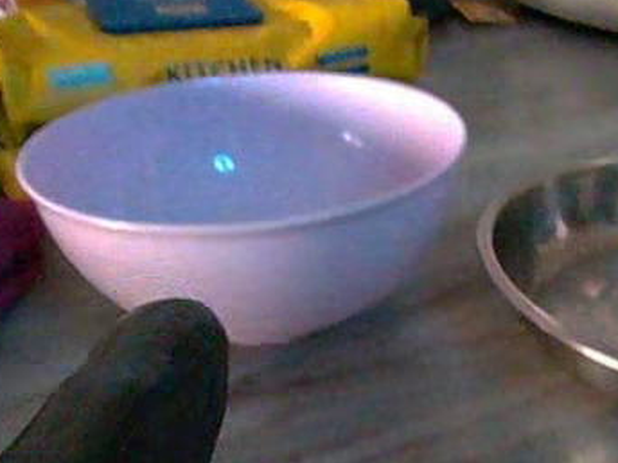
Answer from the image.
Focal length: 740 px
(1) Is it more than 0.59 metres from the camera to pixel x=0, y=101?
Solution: No
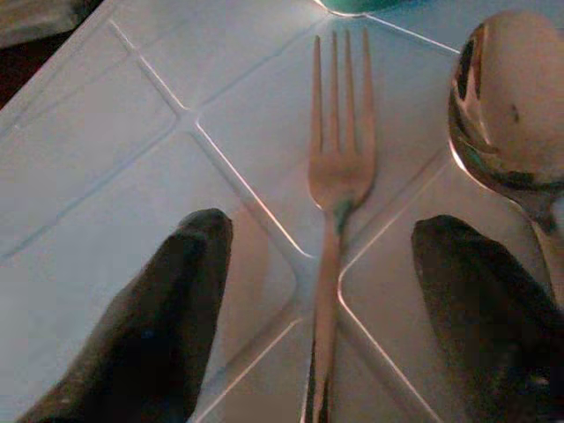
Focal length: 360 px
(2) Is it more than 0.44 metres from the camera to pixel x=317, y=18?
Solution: No
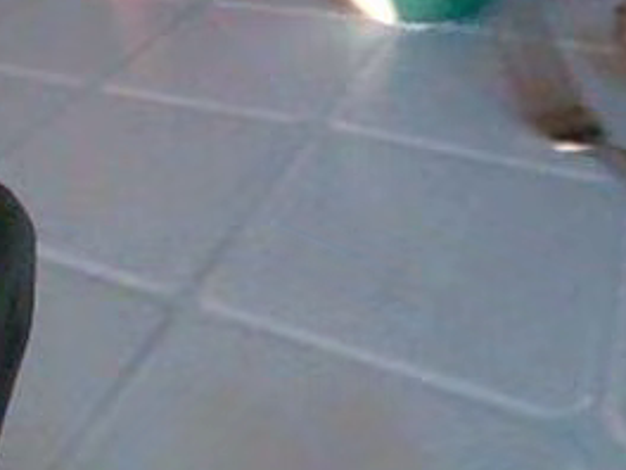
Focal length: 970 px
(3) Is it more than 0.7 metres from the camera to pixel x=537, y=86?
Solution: No
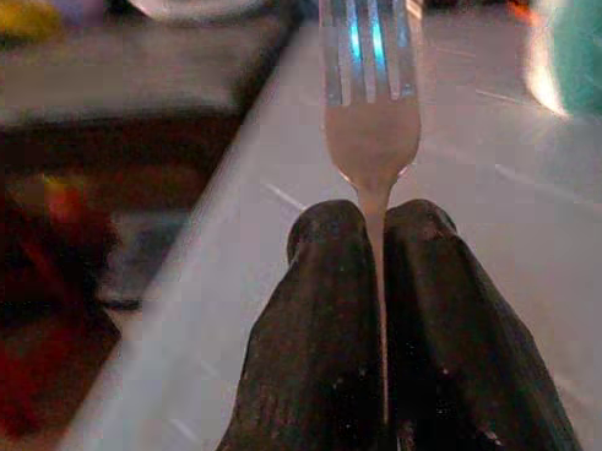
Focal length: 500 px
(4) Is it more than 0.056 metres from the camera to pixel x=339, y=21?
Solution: Yes
